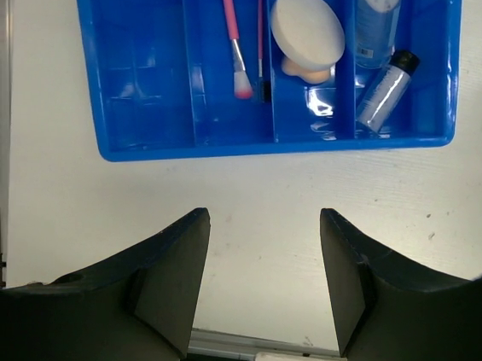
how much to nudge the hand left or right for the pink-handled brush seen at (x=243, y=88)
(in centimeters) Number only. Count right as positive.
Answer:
-3.0
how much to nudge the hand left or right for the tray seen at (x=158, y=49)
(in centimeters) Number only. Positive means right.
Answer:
-12.8
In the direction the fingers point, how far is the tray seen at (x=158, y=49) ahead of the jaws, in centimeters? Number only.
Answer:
27.5
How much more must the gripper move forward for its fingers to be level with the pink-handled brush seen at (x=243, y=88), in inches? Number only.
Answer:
9.4
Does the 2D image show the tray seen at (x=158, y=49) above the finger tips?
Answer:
yes
